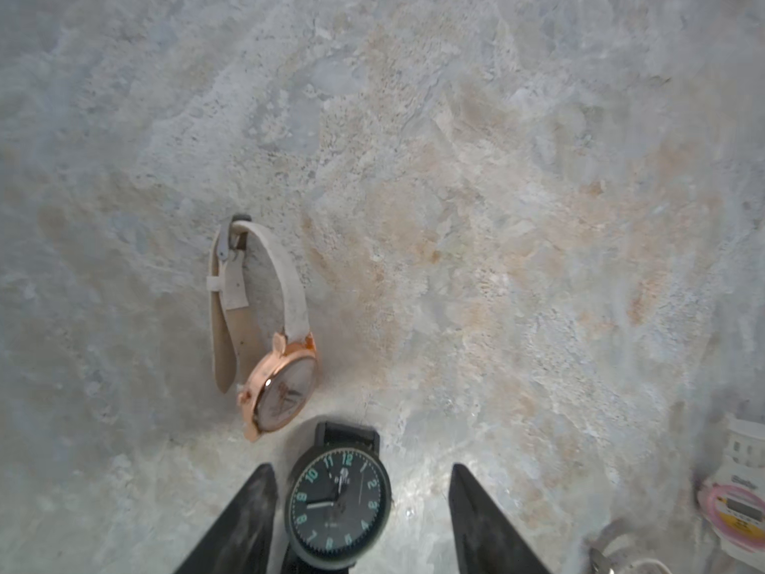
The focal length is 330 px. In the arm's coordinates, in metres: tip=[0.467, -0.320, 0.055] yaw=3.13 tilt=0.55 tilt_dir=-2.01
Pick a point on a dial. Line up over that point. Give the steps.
Dial: pixel (338, 501)
Where the gripper would land: (342, 431)
Error right in the image ~ -0.002 m
Error up in the image ~ -0.022 m
Image right, in the arm's axes = (cos(yaw), sin(yaw)) = (cos(3.13), sin(3.13)) = (-1.000, 0.012)
Image up, in the arm's axes = (-sin(yaw), cos(yaw)) = (-0.012, -1.000)
Move = error right * image right + error up * image up = -0.002 * (-1.000, 0.012) + (-0.022) * (-0.012, -1.000) = (0.002, 0.022) m
New position = tip + move = (0.467, -0.320) + (0.002, 0.022) = (0.469, -0.298) m
Distance to move = sqrt(0.002**2 + 0.022**2) = 0.022 m
Already lined up (within 0.02 m)? 0.022 >= 0.02, so no
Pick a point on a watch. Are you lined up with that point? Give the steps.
Watch: pixel (276, 374)
Where the gripper would land: (342, 431)
Error right in the image ~ -0.024 m
Error up in the image ~ 0.026 m
Image right, in the arm's axes = (cos(yaw), sin(yaw)) = (cos(3.13), sin(3.13)) = (-1.000, 0.012)
Image up, in the arm's axes = (-sin(yaw), cos(yaw)) = (-0.012, -1.000)
Move = error right * image right + error up * image up = -0.024 * (-1.000, 0.012) + 0.026 * (-0.012, -1.000) = (0.024, -0.026) m
New position = tip + move = (0.467, -0.320) + (0.024, -0.026) = (0.491, -0.346) m
Distance to move = sqrt(0.024**2 + (-0.026)**2) = 0.035 m
Lined up (within 0.02 m)? 0.035 >= 0.02, so no
